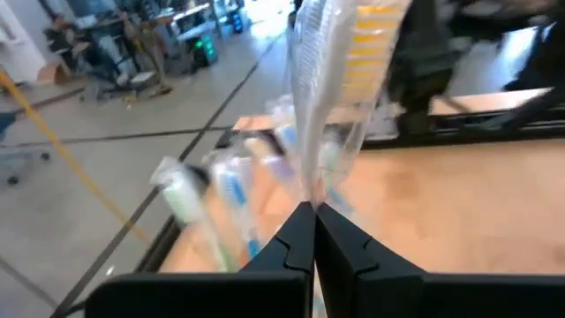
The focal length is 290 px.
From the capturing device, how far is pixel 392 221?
369 mm

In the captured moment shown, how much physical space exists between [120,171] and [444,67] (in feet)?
8.452

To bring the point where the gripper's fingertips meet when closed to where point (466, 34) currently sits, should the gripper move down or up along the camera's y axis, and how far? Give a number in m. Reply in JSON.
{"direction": "up", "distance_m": 0.089}

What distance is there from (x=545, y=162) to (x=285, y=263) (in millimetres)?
498

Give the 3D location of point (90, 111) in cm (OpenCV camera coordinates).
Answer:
(-270.4, -69.6, 393.8)

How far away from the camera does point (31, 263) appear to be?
1.700 meters

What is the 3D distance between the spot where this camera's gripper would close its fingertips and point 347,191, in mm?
335

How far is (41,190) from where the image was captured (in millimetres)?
2407

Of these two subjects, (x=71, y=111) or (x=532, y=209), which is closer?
(x=532, y=209)

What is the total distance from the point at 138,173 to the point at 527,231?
8.115ft

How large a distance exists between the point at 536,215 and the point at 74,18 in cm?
511.2

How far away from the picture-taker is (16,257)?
5.819 feet

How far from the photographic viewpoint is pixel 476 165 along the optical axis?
1.383 feet

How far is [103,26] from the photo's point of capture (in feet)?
12.650

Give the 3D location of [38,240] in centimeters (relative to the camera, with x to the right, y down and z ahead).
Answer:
(-163.2, 52.2, 187.1)

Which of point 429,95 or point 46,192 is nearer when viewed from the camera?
point 429,95

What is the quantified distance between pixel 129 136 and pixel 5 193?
43.30 inches

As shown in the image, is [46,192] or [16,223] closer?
[16,223]

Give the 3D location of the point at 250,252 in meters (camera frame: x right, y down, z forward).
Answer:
(-0.028, 0.073, 0.231)

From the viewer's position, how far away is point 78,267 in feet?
5.249

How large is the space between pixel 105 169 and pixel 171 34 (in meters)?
2.588

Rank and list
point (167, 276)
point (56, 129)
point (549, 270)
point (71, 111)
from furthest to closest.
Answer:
point (71, 111), point (56, 129), point (549, 270), point (167, 276)

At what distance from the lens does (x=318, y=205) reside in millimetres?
102

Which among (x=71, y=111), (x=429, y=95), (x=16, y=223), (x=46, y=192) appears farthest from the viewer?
(x=71, y=111)

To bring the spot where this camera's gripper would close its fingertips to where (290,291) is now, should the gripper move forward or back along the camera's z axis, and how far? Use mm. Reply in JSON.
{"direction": "back", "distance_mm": 75}

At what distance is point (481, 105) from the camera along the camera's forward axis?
0.539m

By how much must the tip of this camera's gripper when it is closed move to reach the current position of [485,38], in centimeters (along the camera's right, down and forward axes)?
(9.8, -8.6, 4.3)
